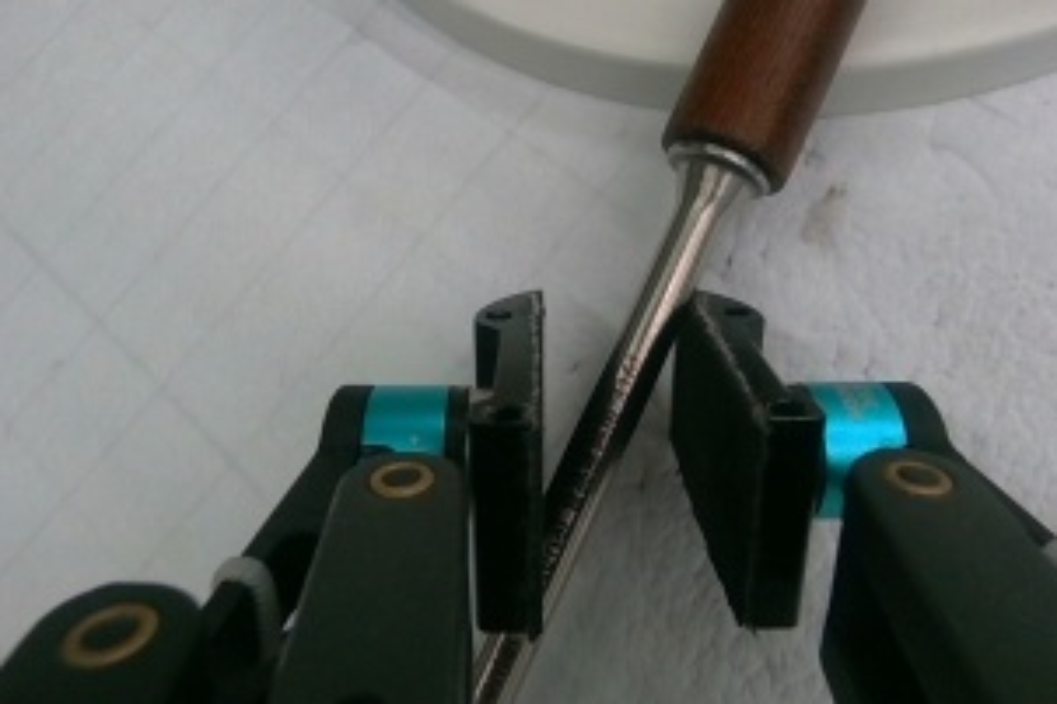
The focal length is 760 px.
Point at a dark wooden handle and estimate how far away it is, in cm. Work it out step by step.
Pixel: (750, 99)
Opposite edges: (725, 1), (840, 53)
Size in pixels = sqrt((840 - 725)^2 + (53 - 1)^2) = 126 px
Physical size: about 1.4 cm
Depth = focal length * physical size / size in pixels = 760 * 1.4 / 126 = 8.4 cm
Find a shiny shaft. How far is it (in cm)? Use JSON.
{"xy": [719, 176], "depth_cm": 8.7}
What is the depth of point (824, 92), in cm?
8.7
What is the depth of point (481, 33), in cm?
12.9
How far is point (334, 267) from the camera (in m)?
0.128
